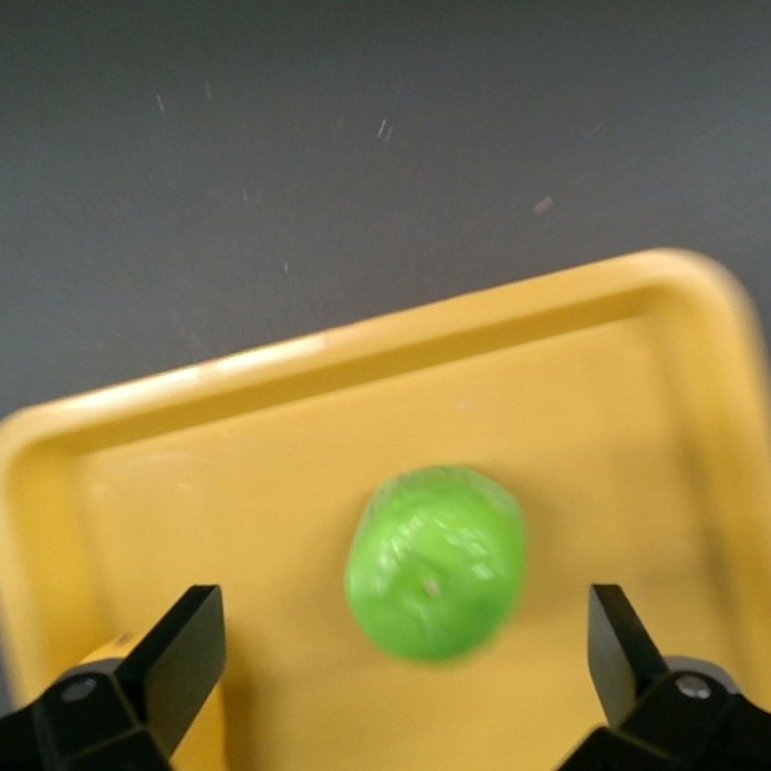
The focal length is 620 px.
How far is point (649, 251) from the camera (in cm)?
28.3
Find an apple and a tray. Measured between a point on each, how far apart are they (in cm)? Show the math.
Apple: at (436, 562), depth: about 20.6 cm
Tray: at (672, 420), depth: about 27.9 cm
Difference across the image: about 11.5 cm
Depth difference = 27.9 - 20.6 = 7.3 cm
Straight-line distance = sqrt(difference across the image^2 + depth difference^2) = sqrt(11.5^2 + 7.3^2) = 13.6 cm
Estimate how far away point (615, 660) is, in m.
0.124
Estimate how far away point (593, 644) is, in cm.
14.3
